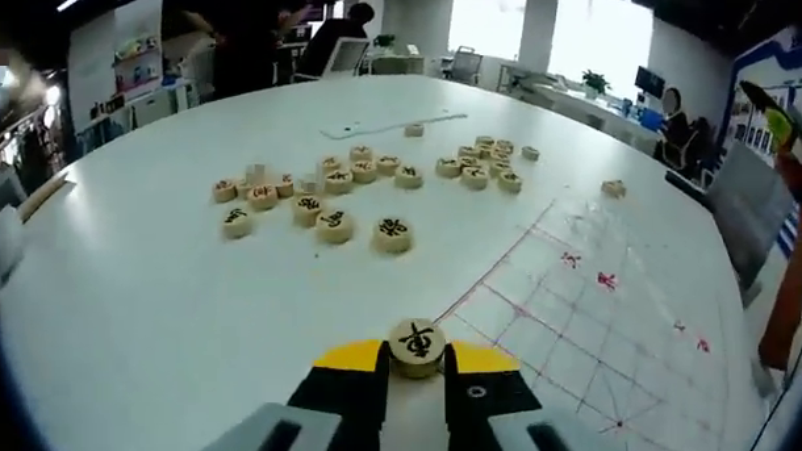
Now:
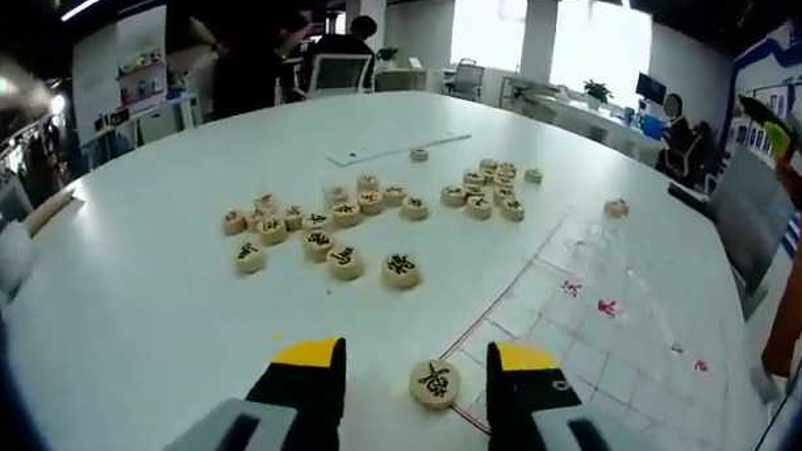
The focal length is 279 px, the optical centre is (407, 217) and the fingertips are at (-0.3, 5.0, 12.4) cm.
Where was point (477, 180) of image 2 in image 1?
[473, 153]
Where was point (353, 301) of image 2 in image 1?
[341, 264]
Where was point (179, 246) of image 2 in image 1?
[169, 216]
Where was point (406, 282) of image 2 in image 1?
[398, 245]
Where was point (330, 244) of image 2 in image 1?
[320, 208]
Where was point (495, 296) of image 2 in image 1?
[491, 263]
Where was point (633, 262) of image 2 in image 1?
[631, 240]
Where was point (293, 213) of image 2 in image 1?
[285, 181]
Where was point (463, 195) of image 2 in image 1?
[458, 166]
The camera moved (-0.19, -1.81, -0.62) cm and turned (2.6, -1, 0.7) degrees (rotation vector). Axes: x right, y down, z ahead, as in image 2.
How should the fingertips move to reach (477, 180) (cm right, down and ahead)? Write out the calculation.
Match in image 1: (473, 153)
Lens distortion: too large to triangulate
Depth by eye ~ 33.4 cm
Right of the camera ~ 8.7 cm
Down from the camera ~ -4.5 cm
From the fingertips = (right, down, depth) - fingertips = (8.7, -4.5, 33.4) - (-0.3, 5.0, 12.4) = (9.0, -9.5, 21.0) cm
If I closed now, would that point be between the fingertips? no
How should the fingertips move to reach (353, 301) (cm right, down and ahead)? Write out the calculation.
Match in image 1: (341, 264)
Lens distortion: too large to triangulate
Depth by eye ~ 17.9 cm
Right of the camera ~ -3.6 cm
Down from the camera ~ 5.7 cm
From the fingertips = (right, down, depth) - fingertips = (-3.6, 5.7, 17.9) - (-0.3, 5.0, 12.4) = (-3.3, 0.7, 5.5) cm
If I closed now, would that point be between the fingertips? no
